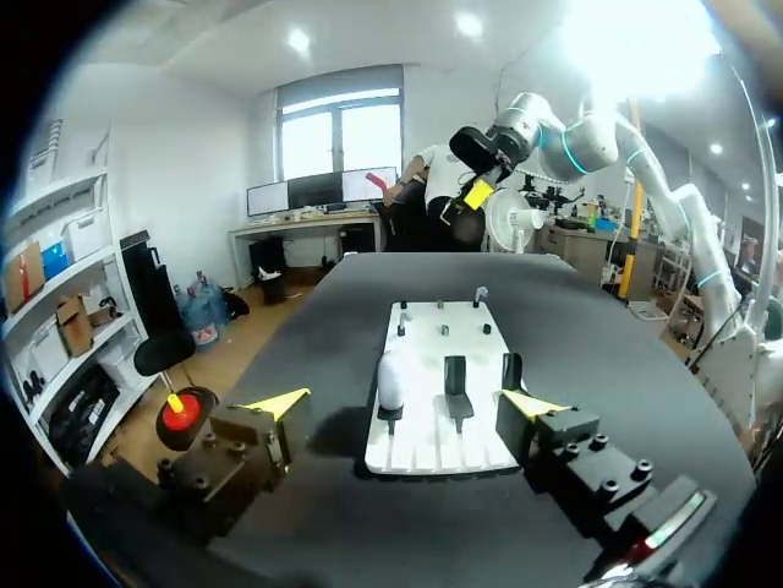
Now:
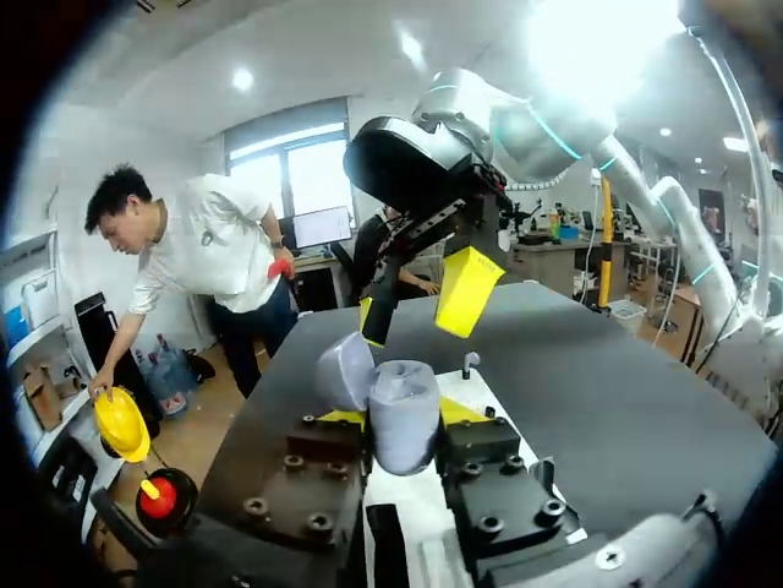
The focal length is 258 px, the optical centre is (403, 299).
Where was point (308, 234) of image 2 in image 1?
[356, 190]
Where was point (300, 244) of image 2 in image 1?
[346, 198]
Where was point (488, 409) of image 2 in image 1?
[486, 326]
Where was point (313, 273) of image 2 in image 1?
[357, 226]
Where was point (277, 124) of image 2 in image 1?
[331, 84]
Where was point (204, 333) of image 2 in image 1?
[242, 274]
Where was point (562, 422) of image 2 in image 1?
[543, 349]
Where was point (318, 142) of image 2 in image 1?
[372, 104]
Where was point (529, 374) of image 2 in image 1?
[526, 315]
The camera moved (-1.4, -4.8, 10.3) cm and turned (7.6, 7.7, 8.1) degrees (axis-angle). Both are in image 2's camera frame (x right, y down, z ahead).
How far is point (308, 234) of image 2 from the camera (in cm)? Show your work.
Same point in image 1: (356, 190)
Lens distortion: too large to triangulate
Estimated depth ≈ 235.7 cm
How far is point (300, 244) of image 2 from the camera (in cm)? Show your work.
Same point in image 1: (346, 198)
Lens distortion: small
Without the rotation = (346, 198) rotated by (-7.6, -7.7, -8.1) degrees = (300, 244)
Parallax in x = 300 - 300 = 0 px, too small to triangulate
Estimated depth ≈ 236.6 cm
